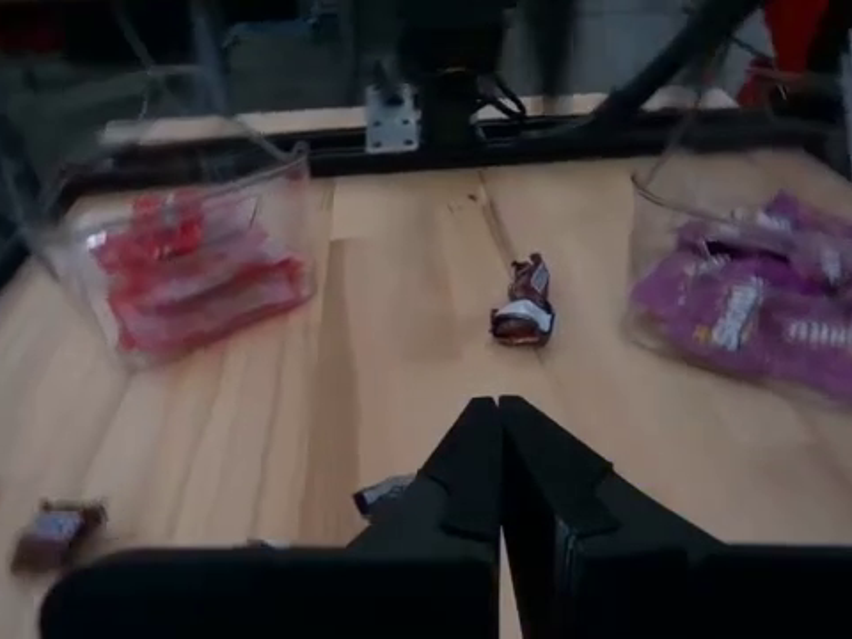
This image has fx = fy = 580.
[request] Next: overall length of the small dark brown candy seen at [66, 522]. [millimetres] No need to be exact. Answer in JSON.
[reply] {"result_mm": 39}
